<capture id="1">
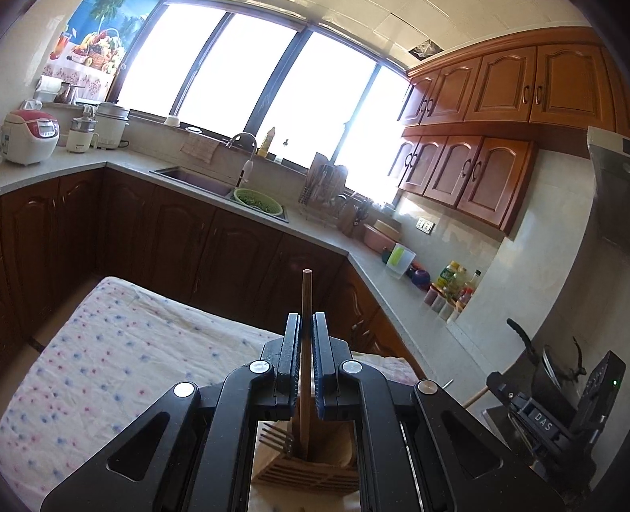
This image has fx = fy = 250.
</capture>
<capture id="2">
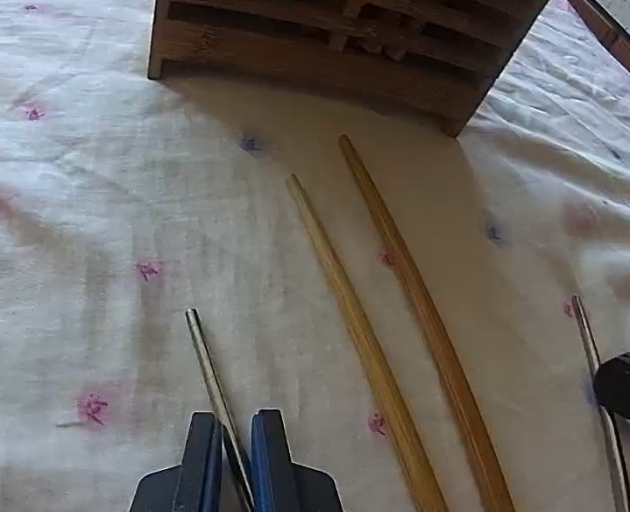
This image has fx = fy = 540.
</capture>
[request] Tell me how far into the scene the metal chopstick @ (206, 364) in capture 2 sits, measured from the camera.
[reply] I'd say 13.4cm.
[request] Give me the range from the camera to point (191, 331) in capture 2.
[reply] The camera is 13.8cm from point (191, 331) in capture 2.
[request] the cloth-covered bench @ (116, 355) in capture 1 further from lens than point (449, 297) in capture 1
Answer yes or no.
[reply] no
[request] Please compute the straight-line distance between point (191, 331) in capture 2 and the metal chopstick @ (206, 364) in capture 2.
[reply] I get 1.0cm.
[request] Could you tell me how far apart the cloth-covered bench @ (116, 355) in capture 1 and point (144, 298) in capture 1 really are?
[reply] 15.3cm
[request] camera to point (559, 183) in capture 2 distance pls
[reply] It's roughly 24.9cm from the lens.
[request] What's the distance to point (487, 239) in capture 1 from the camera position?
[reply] 107.5cm from the camera.
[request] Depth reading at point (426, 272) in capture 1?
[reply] Maybe 131.6cm.
